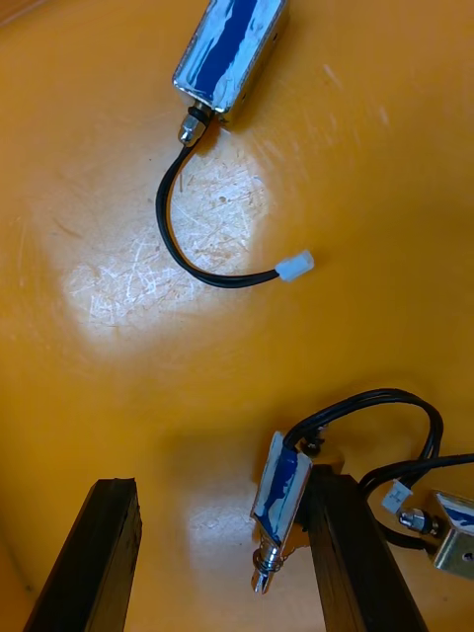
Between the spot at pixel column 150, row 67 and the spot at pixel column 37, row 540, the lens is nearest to the spot at pixel column 150, row 67.
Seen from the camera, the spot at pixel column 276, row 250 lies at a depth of 4.3 inches.
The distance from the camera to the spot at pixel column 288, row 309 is 4.4 inches.
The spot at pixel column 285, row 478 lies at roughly 4.1 inches from the camera.
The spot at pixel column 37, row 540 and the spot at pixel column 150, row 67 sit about 6.4 inches from each other.
